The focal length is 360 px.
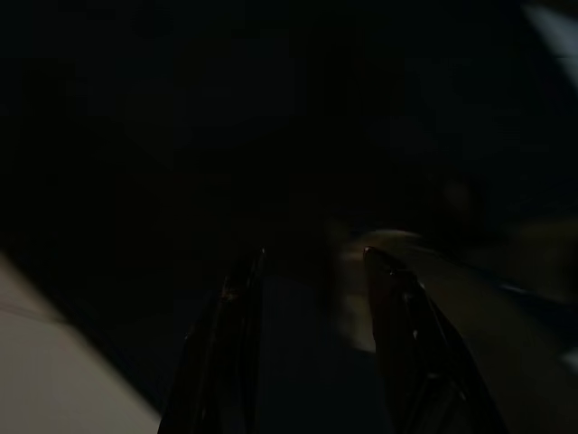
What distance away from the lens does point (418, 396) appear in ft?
0.239

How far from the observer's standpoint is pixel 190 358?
6.8 cm

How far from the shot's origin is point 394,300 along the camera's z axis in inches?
3.48

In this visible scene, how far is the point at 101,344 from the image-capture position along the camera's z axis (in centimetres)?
59.4

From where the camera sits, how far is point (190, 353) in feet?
0.226
